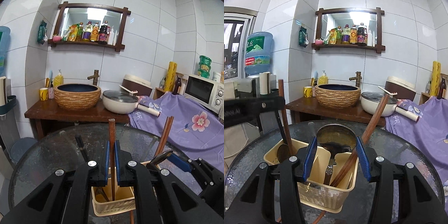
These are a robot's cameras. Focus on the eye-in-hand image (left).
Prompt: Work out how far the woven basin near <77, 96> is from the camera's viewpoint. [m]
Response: 0.659 meters

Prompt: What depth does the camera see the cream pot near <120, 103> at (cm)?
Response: 72.6 centimeters

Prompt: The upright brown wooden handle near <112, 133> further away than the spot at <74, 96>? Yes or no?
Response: No

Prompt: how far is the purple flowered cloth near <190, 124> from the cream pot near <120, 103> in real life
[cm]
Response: 58.8 centimeters

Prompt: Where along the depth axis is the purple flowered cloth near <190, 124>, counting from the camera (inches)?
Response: 26.3 inches

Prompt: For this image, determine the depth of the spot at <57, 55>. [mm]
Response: 859 millimeters

